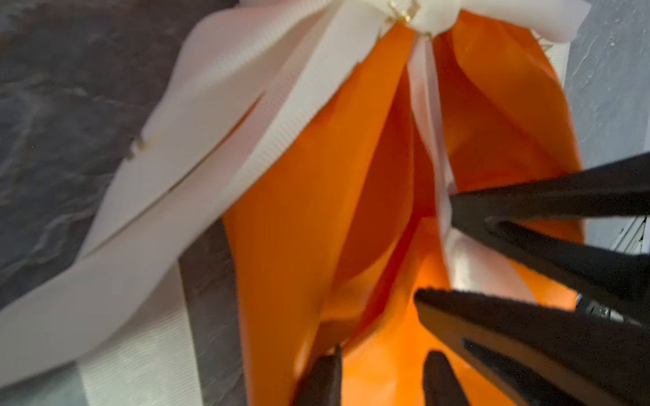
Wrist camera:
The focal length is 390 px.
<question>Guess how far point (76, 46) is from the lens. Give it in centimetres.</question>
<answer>Approximately 8.7 cm.</answer>
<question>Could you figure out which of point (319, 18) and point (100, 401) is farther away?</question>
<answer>Point (100, 401).</answer>
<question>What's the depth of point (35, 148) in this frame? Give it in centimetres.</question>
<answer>Approximately 8.9 cm.</answer>
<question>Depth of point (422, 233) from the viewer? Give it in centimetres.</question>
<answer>Approximately 12.2 cm.</answer>
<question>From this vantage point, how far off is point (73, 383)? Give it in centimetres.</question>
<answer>Approximately 10.8 cm.</answer>
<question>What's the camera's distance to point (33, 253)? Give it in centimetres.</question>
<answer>Approximately 9.5 cm.</answer>
